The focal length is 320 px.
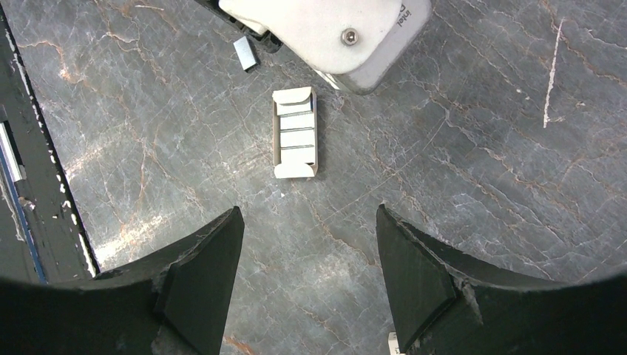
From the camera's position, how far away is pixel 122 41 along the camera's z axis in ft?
0.983

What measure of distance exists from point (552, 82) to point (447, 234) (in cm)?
11.6

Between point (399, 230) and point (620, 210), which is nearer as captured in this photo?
point (399, 230)

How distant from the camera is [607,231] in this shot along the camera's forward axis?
0.612 feet

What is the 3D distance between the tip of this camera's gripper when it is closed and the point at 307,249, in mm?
95

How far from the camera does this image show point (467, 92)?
21.2 centimetres

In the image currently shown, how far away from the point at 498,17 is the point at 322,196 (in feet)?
0.551

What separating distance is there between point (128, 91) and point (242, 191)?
15.2 centimetres

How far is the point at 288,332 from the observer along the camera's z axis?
239mm

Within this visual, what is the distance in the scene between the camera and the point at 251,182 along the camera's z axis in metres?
0.254

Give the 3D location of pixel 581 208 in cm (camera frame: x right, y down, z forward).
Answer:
(16.2, 1.8, 19.1)

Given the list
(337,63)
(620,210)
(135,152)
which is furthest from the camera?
(135,152)

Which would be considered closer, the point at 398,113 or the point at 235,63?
the point at 398,113

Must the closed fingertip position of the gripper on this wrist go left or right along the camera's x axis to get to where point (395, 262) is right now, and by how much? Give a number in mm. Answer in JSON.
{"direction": "right", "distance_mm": 32}

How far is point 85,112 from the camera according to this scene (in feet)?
1.011

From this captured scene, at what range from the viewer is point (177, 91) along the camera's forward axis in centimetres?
27.8

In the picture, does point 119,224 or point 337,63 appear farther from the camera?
point 119,224

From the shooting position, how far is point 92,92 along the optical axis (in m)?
0.307

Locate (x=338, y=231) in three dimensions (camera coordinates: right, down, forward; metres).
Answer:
(0.019, 0.038, 0.232)

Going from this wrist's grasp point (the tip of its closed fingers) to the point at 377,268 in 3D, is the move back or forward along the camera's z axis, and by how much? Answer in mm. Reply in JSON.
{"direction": "forward", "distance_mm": 74}

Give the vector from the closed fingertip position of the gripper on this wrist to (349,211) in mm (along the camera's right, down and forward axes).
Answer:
(28, 7, 81)

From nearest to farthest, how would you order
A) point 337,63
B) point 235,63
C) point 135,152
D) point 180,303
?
point 180,303 < point 337,63 < point 235,63 < point 135,152

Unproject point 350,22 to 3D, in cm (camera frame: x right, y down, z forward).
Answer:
(1.2, -4.9, 10.1)

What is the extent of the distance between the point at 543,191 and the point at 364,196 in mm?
110

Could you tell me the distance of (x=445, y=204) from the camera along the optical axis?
0.212 meters

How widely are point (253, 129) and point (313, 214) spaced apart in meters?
0.083

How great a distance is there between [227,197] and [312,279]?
9.3 cm
